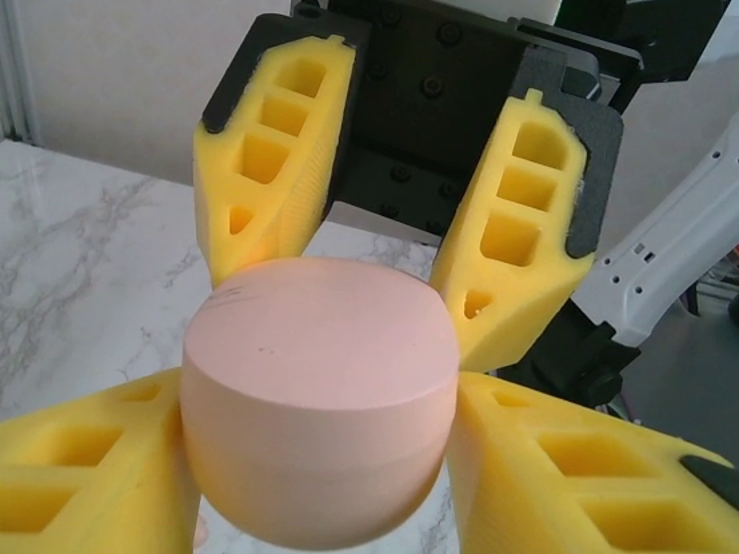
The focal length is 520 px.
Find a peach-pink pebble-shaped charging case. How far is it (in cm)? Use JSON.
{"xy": [318, 383], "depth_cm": 6.1}
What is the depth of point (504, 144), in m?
0.11
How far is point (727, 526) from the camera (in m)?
0.05
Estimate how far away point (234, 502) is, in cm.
6.5
